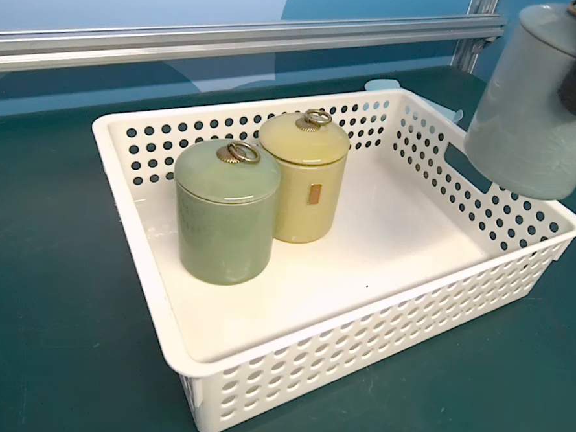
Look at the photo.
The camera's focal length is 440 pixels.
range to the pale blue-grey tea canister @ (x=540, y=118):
9 in
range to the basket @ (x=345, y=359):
11 in
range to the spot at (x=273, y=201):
13 in
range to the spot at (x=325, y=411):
11 in
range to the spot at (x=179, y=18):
22 in
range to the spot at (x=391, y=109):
20 in
